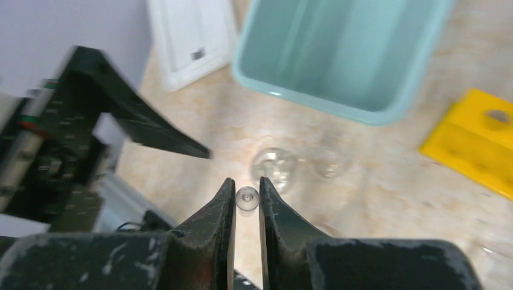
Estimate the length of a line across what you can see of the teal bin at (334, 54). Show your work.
Physical size ≈ 21.1 cm
Edge pixels: (234, 62), (427, 62)
Size in the image = 427 − 234 = 193 px
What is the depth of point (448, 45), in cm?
34.6
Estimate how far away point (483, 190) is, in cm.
32.4
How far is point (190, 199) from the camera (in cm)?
56.1
